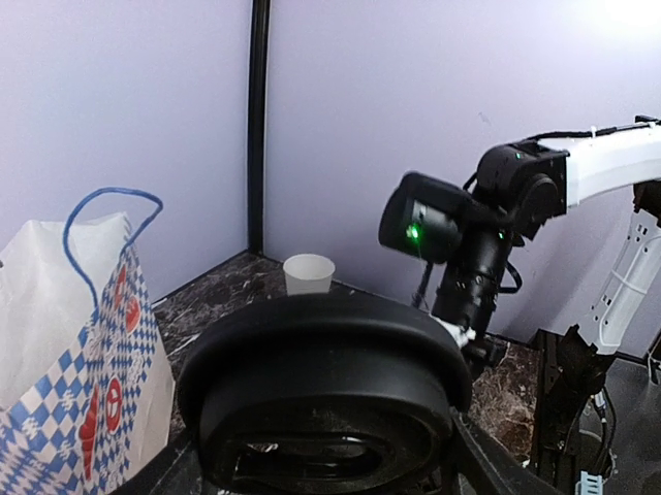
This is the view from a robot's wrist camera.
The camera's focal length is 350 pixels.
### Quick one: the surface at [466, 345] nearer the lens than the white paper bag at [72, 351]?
no

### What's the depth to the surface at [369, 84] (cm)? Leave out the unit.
65.5

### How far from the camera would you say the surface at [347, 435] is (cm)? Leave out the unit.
7.5

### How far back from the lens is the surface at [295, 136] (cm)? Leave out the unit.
78.7

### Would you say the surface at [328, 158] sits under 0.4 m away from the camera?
no

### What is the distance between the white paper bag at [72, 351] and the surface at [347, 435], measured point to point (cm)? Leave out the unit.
18.6

